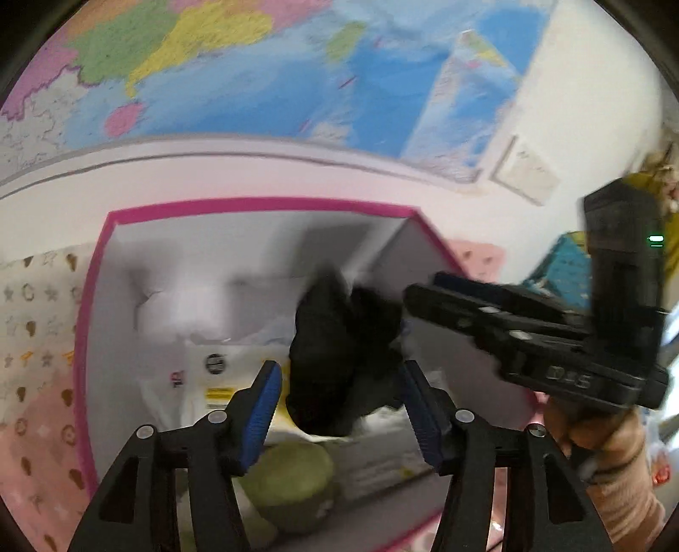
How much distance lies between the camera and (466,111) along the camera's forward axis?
21.9 centimetres

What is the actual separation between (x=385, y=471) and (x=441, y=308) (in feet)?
0.443

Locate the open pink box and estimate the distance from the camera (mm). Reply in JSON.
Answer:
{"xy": [249, 205], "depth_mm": 188}

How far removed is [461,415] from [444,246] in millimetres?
202

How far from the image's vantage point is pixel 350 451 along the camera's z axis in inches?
6.85

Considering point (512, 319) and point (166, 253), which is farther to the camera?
point (166, 253)

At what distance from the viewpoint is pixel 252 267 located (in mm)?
246

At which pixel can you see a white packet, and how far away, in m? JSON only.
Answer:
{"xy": [220, 381], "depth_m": 0.169}

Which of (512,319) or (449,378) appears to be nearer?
(512,319)

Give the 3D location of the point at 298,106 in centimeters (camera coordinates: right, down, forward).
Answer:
(-3.5, -16.2, 17.5)

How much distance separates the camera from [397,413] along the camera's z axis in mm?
191

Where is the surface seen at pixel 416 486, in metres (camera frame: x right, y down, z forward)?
(0.058, 0.143, 0.156)

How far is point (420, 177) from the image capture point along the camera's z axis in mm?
285

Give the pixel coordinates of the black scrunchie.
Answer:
(339, 356)

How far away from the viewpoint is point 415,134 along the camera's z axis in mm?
233

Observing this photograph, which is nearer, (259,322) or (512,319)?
(512,319)

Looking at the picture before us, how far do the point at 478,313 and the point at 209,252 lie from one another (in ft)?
0.684

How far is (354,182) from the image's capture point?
26.4 cm

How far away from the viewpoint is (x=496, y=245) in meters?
0.486

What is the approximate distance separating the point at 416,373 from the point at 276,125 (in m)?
0.213
